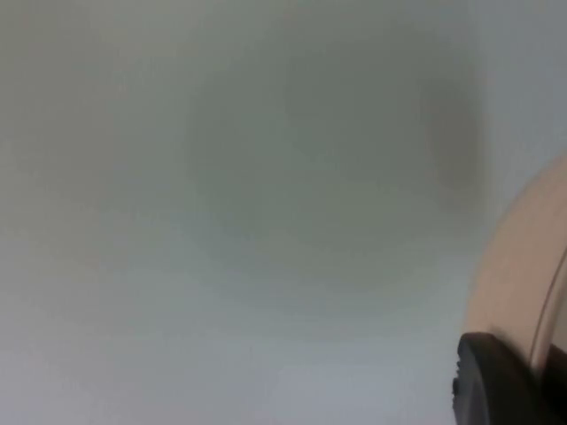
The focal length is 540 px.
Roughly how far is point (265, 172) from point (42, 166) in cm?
9.4

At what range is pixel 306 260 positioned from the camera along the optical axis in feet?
0.832

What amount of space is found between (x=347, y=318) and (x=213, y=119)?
4.41 inches

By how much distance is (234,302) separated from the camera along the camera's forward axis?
0.247m

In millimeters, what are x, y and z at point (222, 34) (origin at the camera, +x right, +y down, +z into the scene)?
(-28, -82, 240)

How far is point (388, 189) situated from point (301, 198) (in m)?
0.043

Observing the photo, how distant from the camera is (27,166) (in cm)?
22.5

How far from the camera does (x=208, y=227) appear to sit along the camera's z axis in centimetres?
24.3

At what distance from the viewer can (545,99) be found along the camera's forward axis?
276 mm

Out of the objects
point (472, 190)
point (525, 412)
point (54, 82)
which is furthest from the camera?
point (472, 190)

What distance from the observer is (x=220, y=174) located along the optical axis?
24.3 centimetres

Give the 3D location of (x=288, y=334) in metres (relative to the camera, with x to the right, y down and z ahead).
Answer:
(0.001, 0.052, 0.254)

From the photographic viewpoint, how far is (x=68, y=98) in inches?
8.94

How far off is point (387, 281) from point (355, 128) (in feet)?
0.245

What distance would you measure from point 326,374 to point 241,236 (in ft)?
0.254

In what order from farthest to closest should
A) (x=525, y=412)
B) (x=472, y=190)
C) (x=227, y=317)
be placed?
(x=472, y=190) > (x=227, y=317) > (x=525, y=412)

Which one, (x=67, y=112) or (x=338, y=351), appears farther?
(x=338, y=351)

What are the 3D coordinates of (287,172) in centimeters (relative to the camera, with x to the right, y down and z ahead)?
(0.0, -2.3, 24.9)

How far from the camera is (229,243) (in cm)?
24.5

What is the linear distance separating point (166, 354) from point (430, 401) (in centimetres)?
13.1

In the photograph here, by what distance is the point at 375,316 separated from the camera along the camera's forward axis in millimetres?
263

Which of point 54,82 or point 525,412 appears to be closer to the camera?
point 525,412

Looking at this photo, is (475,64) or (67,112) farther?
(475,64)
